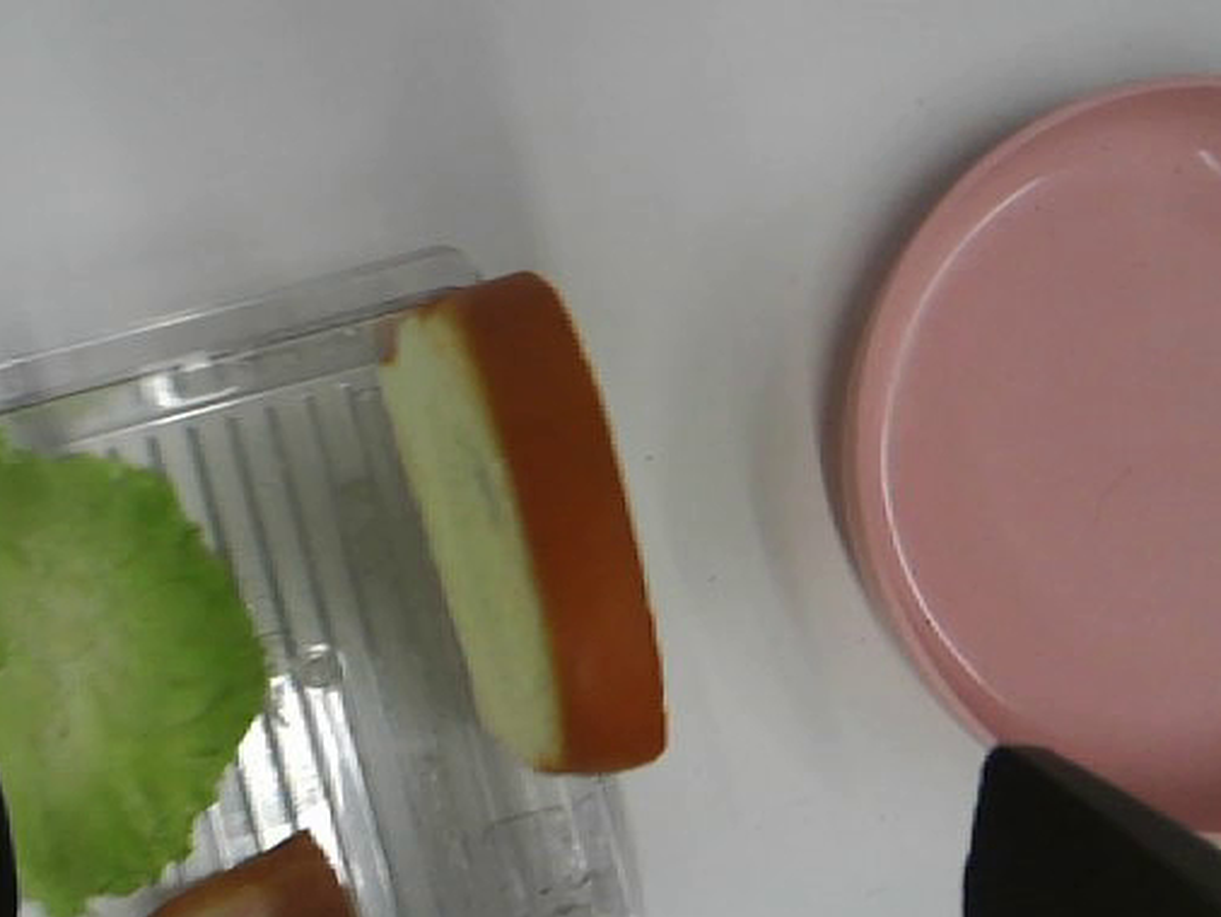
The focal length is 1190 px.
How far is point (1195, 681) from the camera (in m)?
0.35
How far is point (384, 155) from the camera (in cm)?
34.0
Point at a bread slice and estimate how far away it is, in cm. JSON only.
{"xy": [491, 396], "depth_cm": 21.2}
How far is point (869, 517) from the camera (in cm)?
32.4
